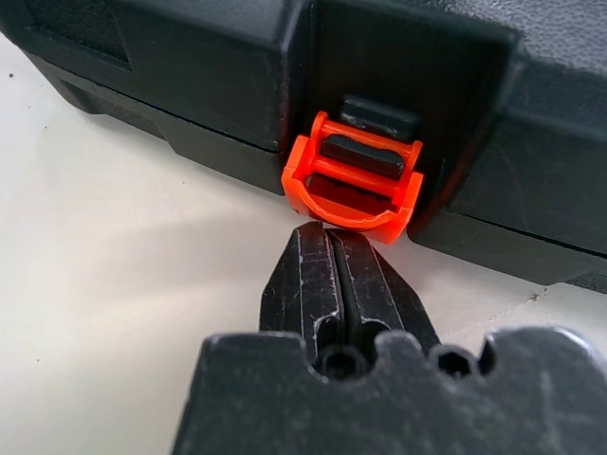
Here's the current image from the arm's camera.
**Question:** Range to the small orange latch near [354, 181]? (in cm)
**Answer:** roughly 8.1 centimeters

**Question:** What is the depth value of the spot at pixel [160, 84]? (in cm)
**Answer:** roughly 8.1 centimeters

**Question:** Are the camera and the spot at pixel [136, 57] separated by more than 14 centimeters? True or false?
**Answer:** false

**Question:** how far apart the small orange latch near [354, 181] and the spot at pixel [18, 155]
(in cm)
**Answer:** roughly 11.5 centimeters

